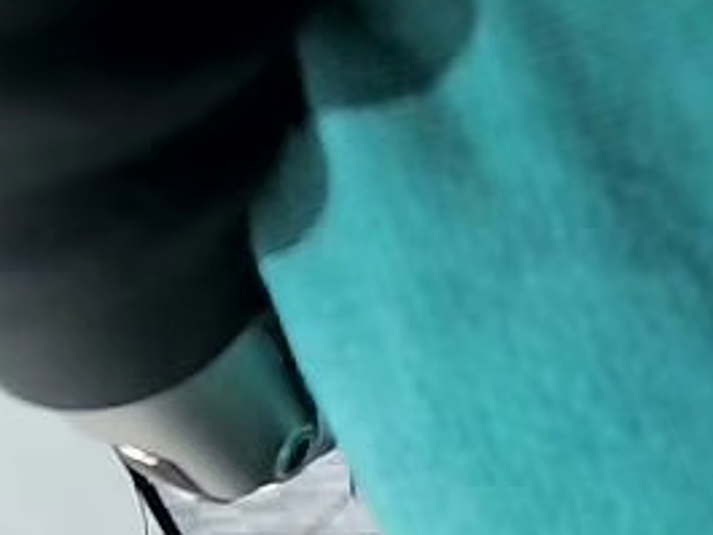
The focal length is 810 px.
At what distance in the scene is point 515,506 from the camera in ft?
0.223

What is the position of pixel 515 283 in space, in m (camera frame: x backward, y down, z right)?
(-0.070, 0.001, 0.014)

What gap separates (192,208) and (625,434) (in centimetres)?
4.8

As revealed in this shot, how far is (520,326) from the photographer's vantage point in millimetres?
69

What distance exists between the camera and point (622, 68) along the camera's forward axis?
68 millimetres

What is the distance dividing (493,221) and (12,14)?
0.041 metres

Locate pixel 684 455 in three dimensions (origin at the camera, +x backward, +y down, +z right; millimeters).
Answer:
(-63, 15, 27)

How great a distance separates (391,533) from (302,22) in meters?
0.049

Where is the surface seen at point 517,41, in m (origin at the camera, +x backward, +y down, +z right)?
(-0.071, -0.019, 0.014)

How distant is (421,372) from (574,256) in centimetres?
1.7

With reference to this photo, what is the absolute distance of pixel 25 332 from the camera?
9.5 cm

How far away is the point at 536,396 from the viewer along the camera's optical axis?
6.7 cm

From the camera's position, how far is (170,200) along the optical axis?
86mm

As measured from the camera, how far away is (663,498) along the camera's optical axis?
6.3cm

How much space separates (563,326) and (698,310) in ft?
0.037

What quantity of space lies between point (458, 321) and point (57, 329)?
0.047 meters

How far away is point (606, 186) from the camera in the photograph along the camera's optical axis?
6.8 centimetres

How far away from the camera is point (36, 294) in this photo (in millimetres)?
91
